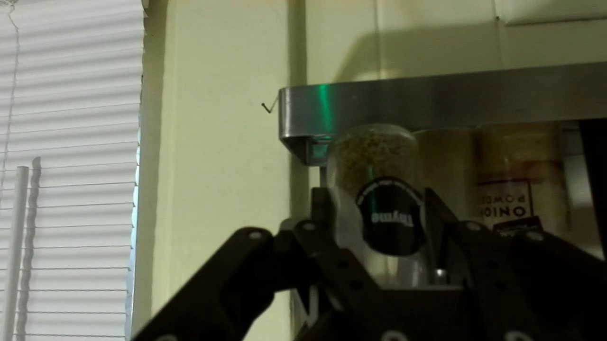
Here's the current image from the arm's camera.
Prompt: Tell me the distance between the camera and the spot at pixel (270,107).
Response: About 236 millimeters.

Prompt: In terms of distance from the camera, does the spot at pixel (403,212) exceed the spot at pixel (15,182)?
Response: No.

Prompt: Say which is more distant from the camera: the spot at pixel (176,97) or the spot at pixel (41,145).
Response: The spot at pixel (41,145).

